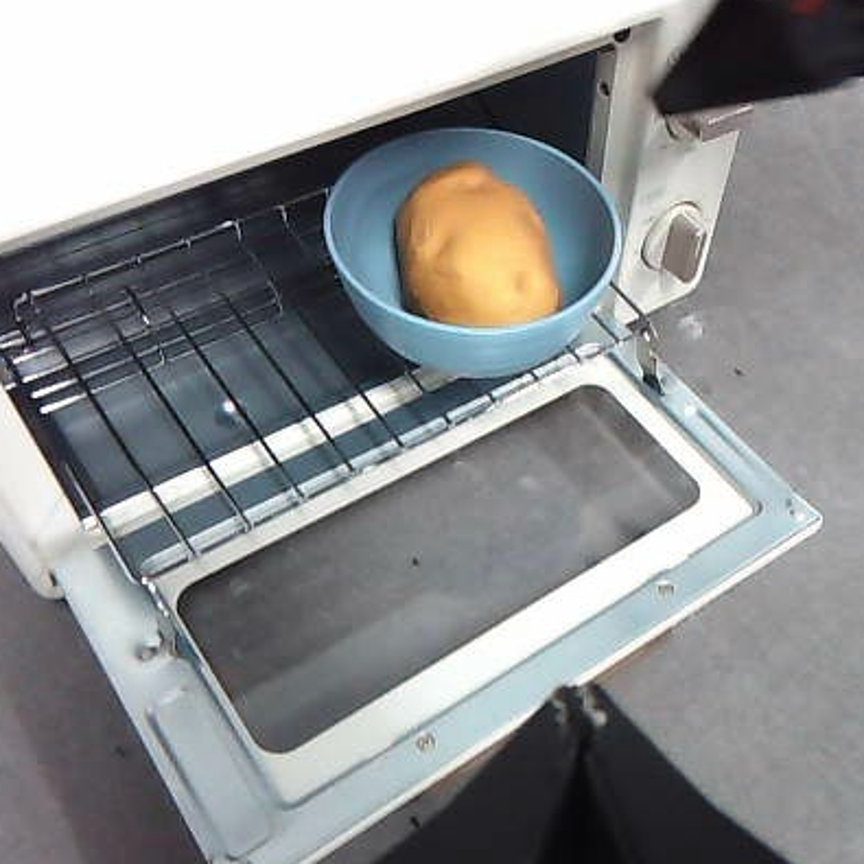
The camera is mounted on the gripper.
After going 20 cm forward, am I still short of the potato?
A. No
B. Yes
B.
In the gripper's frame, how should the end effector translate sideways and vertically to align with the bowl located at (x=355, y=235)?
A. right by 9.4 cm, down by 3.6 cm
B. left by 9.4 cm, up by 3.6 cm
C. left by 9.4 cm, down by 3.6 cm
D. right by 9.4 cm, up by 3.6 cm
B.
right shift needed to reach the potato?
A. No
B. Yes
A.
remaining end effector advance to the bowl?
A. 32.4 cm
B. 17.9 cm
A.
